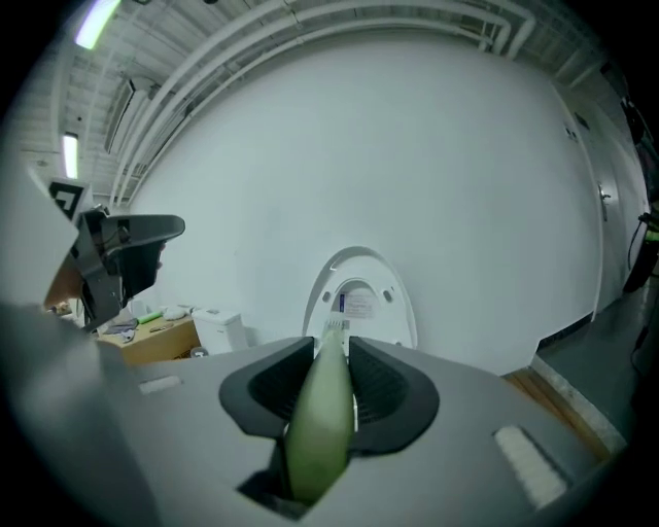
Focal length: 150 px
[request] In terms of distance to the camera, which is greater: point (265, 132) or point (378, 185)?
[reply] The farther one is point (265, 132).
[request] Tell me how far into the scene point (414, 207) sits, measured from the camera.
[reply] That's 56.7 centimetres.
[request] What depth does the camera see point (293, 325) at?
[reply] Roughly 75.7 centimetres from the viewpoint.
